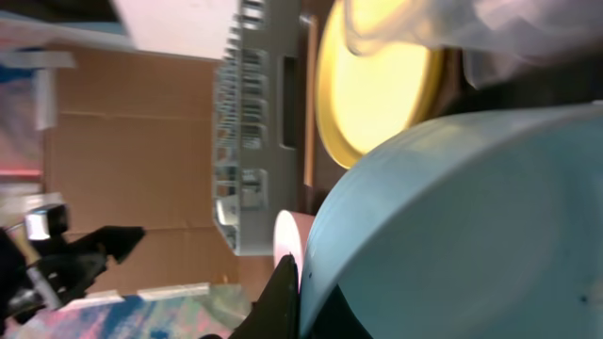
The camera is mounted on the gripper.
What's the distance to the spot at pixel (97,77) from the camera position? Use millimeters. 981 millimeters
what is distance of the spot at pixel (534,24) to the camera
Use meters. 0.133 meters
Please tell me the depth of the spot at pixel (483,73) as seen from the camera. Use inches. 7.0 inches
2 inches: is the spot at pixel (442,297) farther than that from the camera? yes
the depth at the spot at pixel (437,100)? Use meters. 0.210 meters
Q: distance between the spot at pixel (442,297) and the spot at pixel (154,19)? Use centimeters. 95.4 centimeters
